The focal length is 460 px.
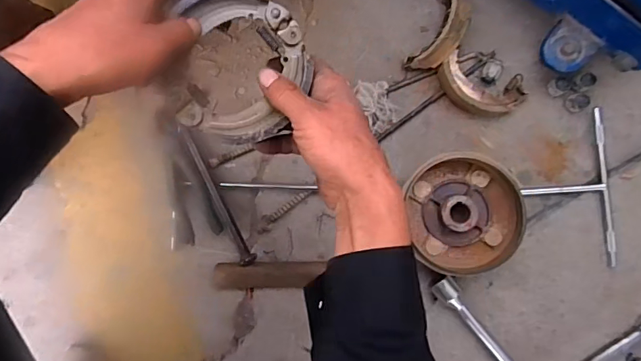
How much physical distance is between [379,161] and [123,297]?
47.6 cm

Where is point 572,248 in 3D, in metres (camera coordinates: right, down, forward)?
(0.306, 0.081, 0.590)

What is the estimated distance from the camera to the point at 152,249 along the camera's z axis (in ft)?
2.067

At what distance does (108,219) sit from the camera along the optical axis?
647 millimetres

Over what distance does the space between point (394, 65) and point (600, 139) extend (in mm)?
264

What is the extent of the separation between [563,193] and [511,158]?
0.074 metres

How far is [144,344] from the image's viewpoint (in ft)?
2.076

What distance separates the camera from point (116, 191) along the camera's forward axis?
25.29 inches

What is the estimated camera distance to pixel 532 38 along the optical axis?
590mm

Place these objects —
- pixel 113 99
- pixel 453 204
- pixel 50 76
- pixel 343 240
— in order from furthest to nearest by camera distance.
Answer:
pixel 113 99, pixel 453 204, pixel 343 240, pixel 50 76

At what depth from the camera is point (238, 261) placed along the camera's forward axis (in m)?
0.601

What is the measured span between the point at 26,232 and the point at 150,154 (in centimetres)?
22.1

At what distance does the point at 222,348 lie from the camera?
1.994ft

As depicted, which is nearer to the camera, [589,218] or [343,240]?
[343,240]

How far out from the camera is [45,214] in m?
0.652

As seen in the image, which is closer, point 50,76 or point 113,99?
point 50,76

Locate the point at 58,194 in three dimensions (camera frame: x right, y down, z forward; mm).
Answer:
(-378, 19, 649)

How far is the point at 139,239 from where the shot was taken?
2.084 ft

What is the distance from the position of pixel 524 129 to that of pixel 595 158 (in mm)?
89

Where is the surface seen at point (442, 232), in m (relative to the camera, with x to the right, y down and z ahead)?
(0.145, 0.060, 0.569)

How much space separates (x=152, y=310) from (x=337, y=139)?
439 millimetres

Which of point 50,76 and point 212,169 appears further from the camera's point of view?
point 212,169

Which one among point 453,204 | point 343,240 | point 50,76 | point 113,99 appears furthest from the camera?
point 113,99
